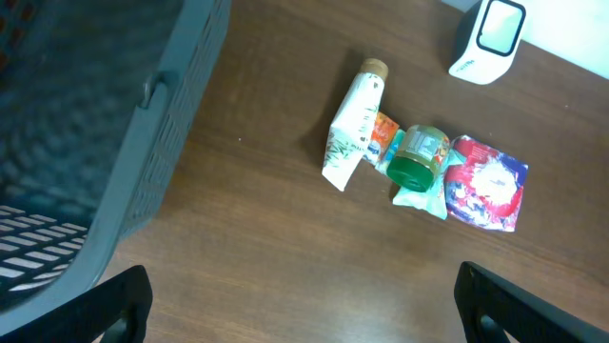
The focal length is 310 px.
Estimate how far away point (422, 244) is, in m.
0.513
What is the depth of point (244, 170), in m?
0.467
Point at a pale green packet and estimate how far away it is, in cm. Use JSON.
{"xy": [428, 200], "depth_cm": 48.1}
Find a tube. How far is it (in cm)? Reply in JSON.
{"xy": [352, 127], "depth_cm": 47.4}
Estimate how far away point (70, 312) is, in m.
0.067
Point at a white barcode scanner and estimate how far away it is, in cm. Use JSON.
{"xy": [489, 30], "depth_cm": 50.9}
